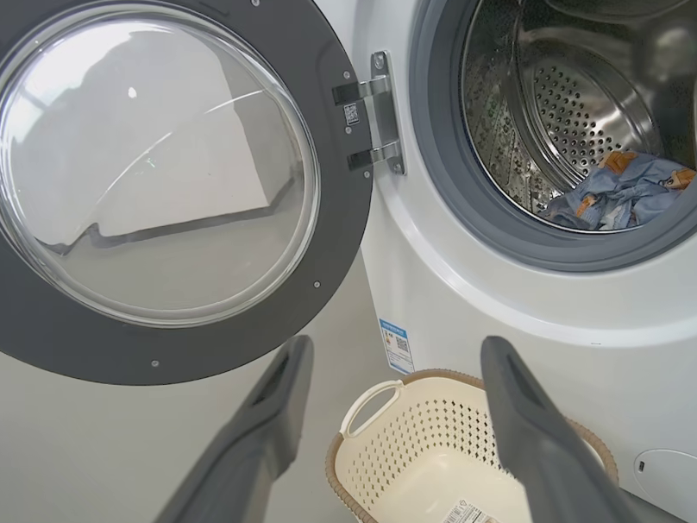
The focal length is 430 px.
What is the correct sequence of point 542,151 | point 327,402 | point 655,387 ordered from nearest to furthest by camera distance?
point 655,387 < point 542,151 < point 327,402

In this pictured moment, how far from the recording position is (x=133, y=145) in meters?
0.383

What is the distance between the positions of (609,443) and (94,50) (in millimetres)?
608

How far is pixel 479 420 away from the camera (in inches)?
20.75

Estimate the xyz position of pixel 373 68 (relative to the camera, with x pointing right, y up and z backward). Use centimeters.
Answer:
(2.8, 21.1, -46.7)

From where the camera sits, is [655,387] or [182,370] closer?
[655,387]

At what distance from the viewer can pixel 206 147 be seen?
410 mm

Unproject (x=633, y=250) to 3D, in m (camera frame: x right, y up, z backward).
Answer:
(0.245, 0.010, -0.342)

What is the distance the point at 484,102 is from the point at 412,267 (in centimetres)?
25.3

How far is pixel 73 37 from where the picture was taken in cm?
34.3

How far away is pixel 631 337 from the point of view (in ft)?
1.197

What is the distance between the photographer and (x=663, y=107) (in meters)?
0.535

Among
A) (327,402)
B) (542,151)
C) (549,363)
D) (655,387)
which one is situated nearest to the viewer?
(655,387)

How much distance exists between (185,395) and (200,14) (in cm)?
68.7

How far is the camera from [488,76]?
576mm

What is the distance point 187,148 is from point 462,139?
0.293m

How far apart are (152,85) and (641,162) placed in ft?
1.644

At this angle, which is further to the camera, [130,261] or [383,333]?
[383,333]

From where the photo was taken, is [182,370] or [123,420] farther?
[123,420]

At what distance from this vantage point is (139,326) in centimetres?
43.7

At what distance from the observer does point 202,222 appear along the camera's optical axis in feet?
1.410

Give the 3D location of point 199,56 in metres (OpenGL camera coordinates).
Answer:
(-0.128, 0.178, -0.381)

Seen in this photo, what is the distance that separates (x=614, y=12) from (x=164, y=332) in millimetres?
659
